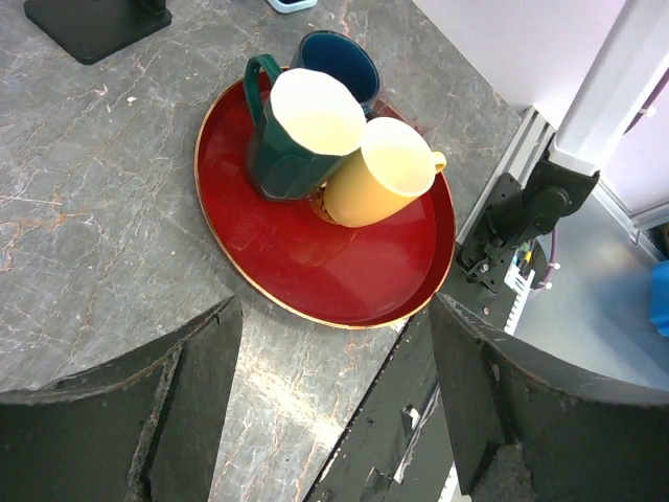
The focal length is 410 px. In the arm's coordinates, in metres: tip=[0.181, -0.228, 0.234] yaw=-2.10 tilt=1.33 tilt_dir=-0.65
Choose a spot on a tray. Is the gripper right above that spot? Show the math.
Tray: pixel (315, 272)
Where the gripper would land: (220, 377)
Gap right in the image ≈ 0.081 m
Gap up in the image ≈ 0.104 m
Image right, in the arm's axes = (cos(yaw), sin(yaw)) = (cos(-2.10), sin(-2.10)) = (-0.505, -0.863)
Image up, in the arm's axes = (-sin(yaw), cos(yaw)) = (0.863, -0.505)
Move = gap right · image right + gap up · image up = 0.081 · (-0.505, -0.863) + 0.104 · (0.863, -0.505) = (0.049, -0.122) m
Goal = tip + move = (0.181, -0.228) + (0.049, -0.122) = (0.230, -0.350) m
Length of the move = √(0.049² + (-0.122)²) = 0.131 m
Lined up (within 0.02 m)? 0.131 ≥ 0.02, so no
